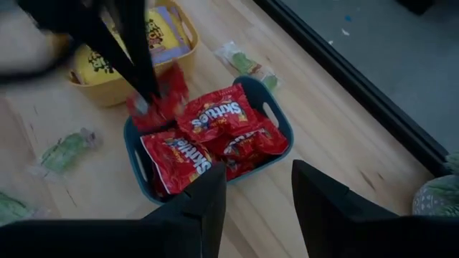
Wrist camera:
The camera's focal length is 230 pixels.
Query: To push the yellow tray at pixel (107, 93) off the farther of the photo's left and right edges, which side of it do I poke, left or right?
Result: Left.
Query: Measuring sideways from the yellow tray at pixel (107, 93), which edge of the frame, right or left, could a ruler reach in the shortest distance?
Result: Left.
